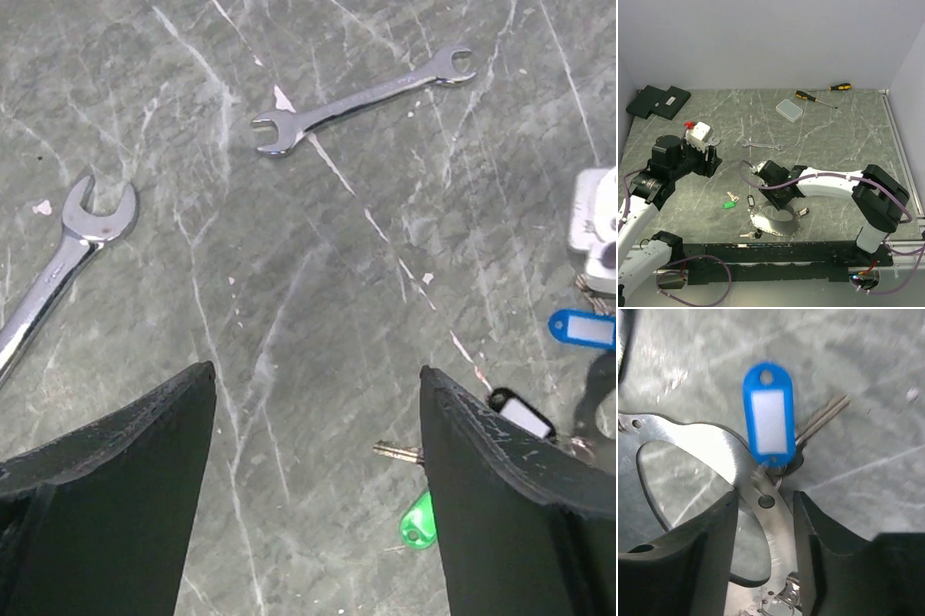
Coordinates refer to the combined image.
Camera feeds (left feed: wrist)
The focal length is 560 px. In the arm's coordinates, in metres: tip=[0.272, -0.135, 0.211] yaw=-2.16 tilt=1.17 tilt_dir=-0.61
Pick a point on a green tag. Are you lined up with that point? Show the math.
Green tag: pixel (418, 520)
Spot straight below the gripper: (314, 431)
Offset right in the image ≈ 0.063 m
Offset up in the image ≈ -0.051 m
Image right, in the arm's axes = (cos(yaw), sin(yaw)) = (cos(-2.16), sin(-2.16)) = (-0.556, -0.831)
Image up, in the arm's axes = (-sin(yaw), cos(yaw)) = (0.831, -0.556)
Move = offset right × image right + offset up × image up = 0.063 × (-0.556, -0.831) + (-0.051) × (0.831, -0.556) = (-0.077, -0.024) m
Goal = tip + move = (0.272, -0.135) + (-0.077, -0.024) = (0.195, -0.159) m
Distance to move = √((-0.077)² + (-0.024)²) = 0.081 m
Lined up (within 0.02 m)? 0.081 ≥ 0.02, so no
